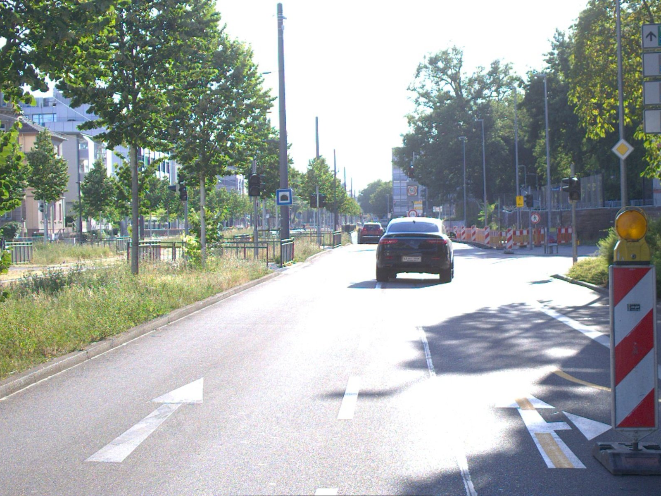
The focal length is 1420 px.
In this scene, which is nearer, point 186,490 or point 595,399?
point 186,490

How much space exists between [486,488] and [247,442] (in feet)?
7.56

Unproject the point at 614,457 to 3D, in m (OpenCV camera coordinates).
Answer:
(1.80, 1.32, 8.96)

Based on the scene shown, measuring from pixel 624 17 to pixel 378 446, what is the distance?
30864 millimetres

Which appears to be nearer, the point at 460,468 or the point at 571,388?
the point at 460,468

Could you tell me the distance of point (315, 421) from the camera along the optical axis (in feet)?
36.7

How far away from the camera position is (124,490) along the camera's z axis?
825cm

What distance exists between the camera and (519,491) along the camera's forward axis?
8.51 metres

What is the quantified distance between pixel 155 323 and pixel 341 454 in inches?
432

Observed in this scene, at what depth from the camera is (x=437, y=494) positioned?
323 inches

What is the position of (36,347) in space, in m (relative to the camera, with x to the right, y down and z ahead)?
(-3.12, 1.05, 15.07)

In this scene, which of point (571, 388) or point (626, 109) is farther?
point (626, 109)

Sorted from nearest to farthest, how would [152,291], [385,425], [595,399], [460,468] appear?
1. [460,468]
2. [385,425]
3. [595,399]
4. [152,291]

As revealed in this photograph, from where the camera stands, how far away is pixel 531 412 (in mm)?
11775

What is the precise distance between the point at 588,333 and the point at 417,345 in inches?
132

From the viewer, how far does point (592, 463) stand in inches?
366

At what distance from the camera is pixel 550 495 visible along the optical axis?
322 inches

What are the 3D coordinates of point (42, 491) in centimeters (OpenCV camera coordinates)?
(-169, 142, 831)

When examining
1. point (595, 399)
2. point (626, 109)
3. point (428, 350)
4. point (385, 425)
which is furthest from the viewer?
point (626, 109)

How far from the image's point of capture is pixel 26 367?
13.8m

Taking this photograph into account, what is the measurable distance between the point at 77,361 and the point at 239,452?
546 centimetres

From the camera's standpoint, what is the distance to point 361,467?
909 centimetres

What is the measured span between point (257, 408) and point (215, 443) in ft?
6.74
